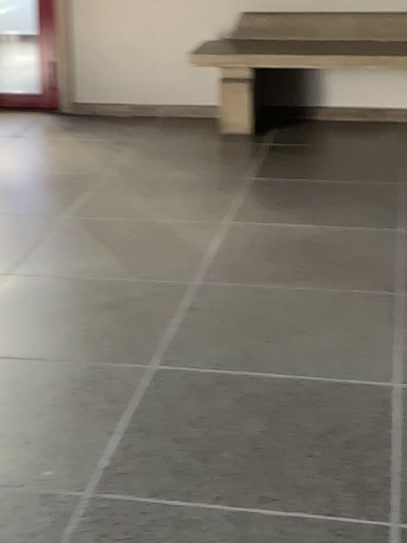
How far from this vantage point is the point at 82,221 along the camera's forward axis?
451 cm

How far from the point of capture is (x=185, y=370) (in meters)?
3.18

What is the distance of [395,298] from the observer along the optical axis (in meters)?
3.68

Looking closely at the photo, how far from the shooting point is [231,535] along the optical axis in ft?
7.97

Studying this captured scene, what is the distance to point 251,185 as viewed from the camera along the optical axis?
195 inches

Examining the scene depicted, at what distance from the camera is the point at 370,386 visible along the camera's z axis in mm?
3084

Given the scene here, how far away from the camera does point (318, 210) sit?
15.0ft

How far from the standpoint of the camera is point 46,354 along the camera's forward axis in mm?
3293

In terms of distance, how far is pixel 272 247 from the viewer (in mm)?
4165
